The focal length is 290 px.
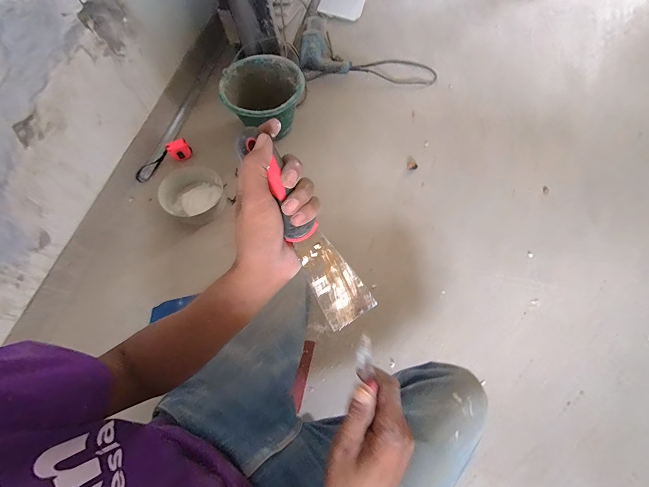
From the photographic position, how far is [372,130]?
1.094 metres

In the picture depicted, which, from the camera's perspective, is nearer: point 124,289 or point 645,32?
point 124,289

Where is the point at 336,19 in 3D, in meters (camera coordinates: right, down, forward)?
(0.054, -1.026, 1.338)

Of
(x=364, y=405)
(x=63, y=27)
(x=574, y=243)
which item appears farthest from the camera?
(x=574, y=243)

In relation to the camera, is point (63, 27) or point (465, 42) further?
point (465, 42)

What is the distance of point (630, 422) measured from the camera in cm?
71.9

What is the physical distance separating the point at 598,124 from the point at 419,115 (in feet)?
2.183

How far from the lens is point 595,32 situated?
1318 mm

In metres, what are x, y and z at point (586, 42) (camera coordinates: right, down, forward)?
(1.157, -0.889, 1.292)

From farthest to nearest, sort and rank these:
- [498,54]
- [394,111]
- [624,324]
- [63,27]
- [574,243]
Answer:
[498,54] > [394,111] > [574,243] > [624,324] > [63,27]

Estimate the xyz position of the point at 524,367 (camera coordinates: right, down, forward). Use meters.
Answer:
(0.525, 0.325, 0.768)

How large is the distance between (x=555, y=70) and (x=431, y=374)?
1425mm

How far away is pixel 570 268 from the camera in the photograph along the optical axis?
87.2 centimetres

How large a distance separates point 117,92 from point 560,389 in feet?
4.760

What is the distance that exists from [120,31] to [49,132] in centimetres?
34.9

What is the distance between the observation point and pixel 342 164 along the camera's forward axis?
1030 millimetres

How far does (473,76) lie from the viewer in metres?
1.186

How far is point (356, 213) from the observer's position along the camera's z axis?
95.7cm

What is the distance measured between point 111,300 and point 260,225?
857 millimetres

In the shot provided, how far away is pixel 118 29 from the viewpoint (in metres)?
0.789

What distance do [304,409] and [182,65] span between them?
123.5 cm

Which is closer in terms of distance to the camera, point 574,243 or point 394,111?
point 574,243

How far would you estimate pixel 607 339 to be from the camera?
0.792 metres
